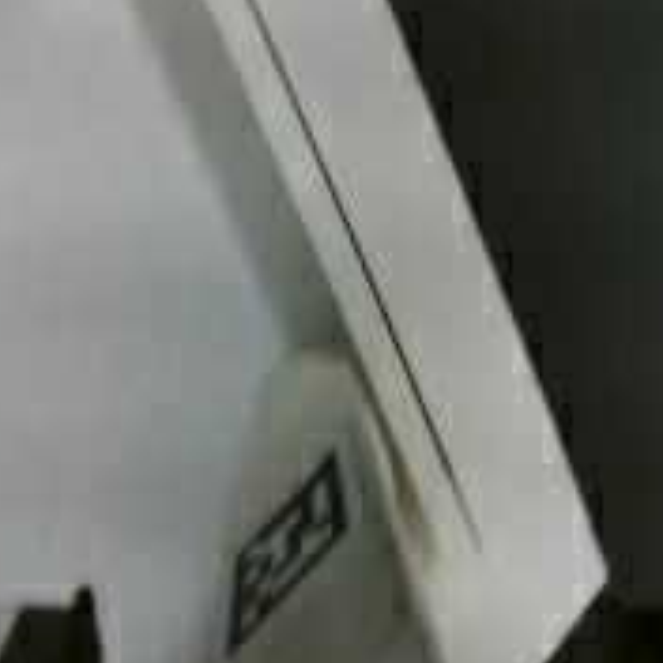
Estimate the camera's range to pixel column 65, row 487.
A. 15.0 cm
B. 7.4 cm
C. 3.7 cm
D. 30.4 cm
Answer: A. 15.0 cm
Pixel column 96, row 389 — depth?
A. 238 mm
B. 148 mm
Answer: B. 148 mm
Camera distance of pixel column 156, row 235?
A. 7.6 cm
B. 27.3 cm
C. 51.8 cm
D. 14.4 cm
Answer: D. 14.4 cm
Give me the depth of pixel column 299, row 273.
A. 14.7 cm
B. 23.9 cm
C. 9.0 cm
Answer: A. 14.7 cm
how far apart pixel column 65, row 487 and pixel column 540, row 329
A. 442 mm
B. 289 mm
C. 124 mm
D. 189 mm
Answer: C. 124 mm
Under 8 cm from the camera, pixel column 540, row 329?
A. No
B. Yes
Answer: A. No
